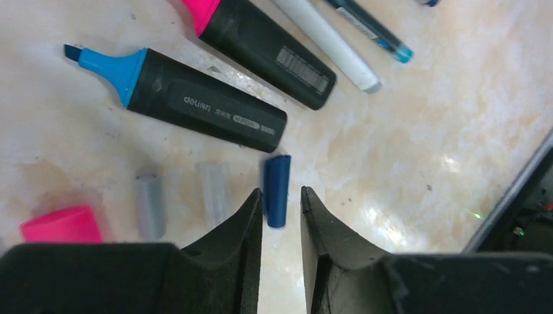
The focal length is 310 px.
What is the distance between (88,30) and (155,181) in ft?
0.229

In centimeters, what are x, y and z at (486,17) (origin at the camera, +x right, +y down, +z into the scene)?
(15.5, -10.3, 21.9)

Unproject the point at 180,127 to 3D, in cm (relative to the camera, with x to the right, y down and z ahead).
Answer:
(-4.7, -1.4, 15.1)

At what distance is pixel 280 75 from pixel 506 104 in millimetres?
216

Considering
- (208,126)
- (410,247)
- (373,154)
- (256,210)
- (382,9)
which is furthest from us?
(410,247)

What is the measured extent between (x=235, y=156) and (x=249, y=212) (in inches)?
2.39

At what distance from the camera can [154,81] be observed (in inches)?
5.01

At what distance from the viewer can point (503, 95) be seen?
246mm

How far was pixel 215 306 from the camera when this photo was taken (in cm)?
5.3

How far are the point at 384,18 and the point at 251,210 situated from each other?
14.7 centimetres

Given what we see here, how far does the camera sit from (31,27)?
4.74 inches

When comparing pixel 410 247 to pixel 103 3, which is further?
pixel 410 247

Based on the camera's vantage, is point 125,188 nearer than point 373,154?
Yes

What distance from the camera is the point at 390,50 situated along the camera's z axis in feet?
0.606

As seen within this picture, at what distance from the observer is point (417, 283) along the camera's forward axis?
0.032m

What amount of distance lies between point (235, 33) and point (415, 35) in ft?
0.416

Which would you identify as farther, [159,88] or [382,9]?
[382,9]

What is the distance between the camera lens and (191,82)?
0.134 m

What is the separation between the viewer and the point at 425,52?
20.3 cm

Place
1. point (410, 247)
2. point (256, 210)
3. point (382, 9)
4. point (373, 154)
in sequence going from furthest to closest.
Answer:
point (410, 247) > point (373, 154) > point (382, 9) > point (256, 210)

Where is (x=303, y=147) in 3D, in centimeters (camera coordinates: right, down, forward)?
(1.6, -0.6, 18.1)

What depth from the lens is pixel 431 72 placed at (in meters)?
0.209

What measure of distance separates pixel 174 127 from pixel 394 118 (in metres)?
0.140
